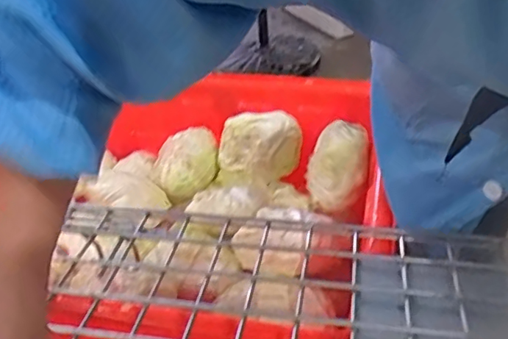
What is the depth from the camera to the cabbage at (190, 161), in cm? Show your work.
Edge pixels: (186, 129), (186, 202)
Real size across the line of sight ≈ 14.0 cm
Size in pixels = 202 - 129 = 73 px
Focal length ≈ 520 px
Distance from the camera = focal length · real size / size in pixels = 520 · 14.0 / 73 = 99.7 cm
